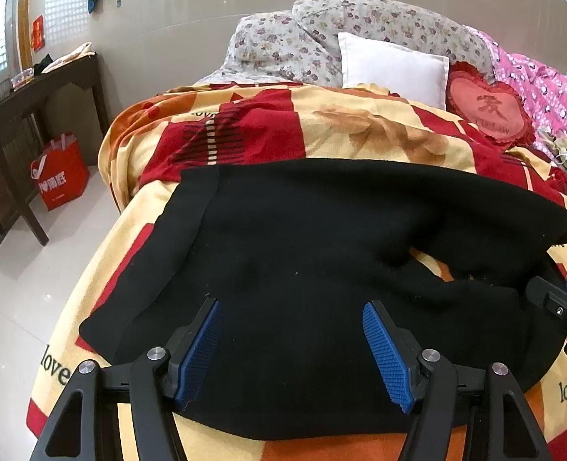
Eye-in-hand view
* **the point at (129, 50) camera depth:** 99.9 cm.
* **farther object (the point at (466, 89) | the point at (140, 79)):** The point at (140, 79).
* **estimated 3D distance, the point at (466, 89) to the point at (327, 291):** 99.0 cm.
